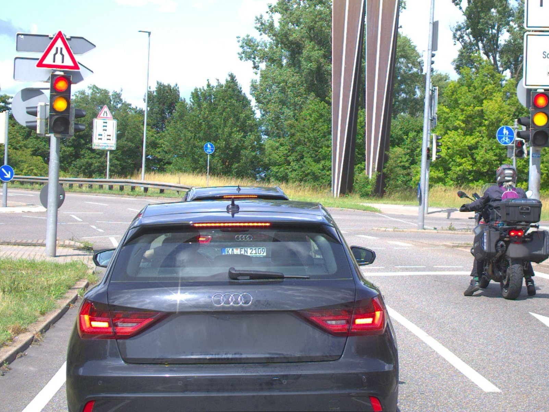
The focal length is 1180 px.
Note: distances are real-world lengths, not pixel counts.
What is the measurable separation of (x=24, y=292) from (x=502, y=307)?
5.77 meters

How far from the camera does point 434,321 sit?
1266 centimetres

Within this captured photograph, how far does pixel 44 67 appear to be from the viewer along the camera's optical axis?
2171cm

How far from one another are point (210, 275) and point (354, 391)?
1.71 m

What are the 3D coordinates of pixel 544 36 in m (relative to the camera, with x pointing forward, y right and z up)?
(23.43, 5.38, 3.36)

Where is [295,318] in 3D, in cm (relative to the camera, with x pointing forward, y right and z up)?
(571, 10, -54)

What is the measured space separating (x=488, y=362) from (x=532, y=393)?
55.8 inches

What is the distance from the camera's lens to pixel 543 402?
27.0ft

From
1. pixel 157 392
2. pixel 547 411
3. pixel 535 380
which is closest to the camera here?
pixel 157 392

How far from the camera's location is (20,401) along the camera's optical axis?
834cm

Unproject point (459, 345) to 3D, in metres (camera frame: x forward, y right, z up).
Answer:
(10.91, 1.72, -1.29)

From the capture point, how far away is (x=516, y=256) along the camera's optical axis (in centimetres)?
1483

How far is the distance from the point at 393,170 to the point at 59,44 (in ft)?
142

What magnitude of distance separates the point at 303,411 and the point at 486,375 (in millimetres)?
3849

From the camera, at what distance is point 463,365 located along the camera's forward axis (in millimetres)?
9826

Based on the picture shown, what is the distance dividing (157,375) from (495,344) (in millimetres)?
6002

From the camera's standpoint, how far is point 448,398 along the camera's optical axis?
8420 mm

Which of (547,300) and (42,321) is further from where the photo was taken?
(547,300)

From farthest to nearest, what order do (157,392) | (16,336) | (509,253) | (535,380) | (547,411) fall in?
(509,253) > (16,336) > (535,380) > (547,411) > (157,392)

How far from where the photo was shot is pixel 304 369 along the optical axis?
5686mm

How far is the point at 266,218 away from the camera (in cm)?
622

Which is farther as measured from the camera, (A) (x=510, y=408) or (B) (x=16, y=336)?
(B) (x=16, y=336)

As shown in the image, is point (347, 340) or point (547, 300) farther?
point (547, 300)
